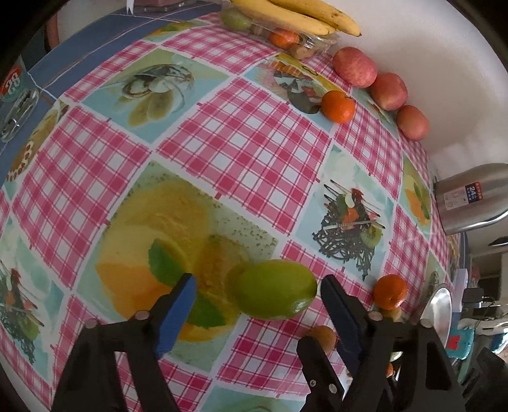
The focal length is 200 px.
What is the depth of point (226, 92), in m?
0.154
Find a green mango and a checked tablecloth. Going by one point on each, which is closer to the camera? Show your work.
Green mango: pixel (276, 289), depth ≈ 10.2 cm
Checked tablecloth: pixel (241, 133), depth ≈ 15.0 cm
Depths: 10.2 < 15.0
Answer: green mango
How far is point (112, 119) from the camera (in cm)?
11.4
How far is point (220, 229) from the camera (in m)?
0.130
